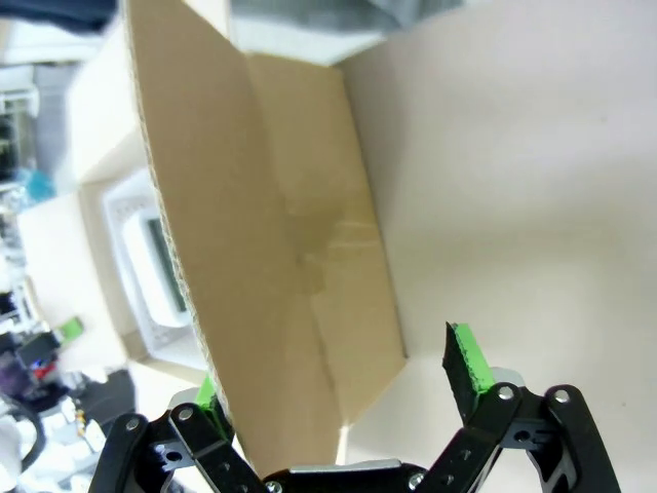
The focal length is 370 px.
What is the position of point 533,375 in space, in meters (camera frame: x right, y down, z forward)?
(0.161, 0.095, 0.254)

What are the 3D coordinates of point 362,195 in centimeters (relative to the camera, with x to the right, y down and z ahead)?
(2.6, -4.4, 28.2)

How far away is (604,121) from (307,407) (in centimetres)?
24.3

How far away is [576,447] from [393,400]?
0.940 feet

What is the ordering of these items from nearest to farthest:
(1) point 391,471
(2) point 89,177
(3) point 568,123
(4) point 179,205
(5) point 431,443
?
(1) point 391,471 < (4) point 179,205 < (3) point 568,123 < (5) point 431,443 < (2) point 89,177

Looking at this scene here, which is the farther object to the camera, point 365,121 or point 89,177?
point 89,177

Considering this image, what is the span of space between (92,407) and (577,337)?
290.8cm

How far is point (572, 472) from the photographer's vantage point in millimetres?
65

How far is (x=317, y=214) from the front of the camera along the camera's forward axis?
0.23 meters

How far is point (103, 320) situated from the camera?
428 millimetres

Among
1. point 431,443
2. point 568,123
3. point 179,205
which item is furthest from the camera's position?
point 431,443

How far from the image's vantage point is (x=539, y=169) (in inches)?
8.56

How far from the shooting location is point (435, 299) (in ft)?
0.95

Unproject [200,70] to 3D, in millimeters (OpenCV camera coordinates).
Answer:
(-53, -76, 136)

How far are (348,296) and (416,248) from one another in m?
0.08

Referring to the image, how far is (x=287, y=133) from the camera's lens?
20.5 cm

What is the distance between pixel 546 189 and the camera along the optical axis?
218mm

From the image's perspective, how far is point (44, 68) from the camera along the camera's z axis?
275.8 cm

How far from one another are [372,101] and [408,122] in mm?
35

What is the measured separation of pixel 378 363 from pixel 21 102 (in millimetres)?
4997

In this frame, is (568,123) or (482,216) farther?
(482,216)

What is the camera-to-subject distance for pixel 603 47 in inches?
6.51

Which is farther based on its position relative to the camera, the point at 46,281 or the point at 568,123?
the point at 46,281
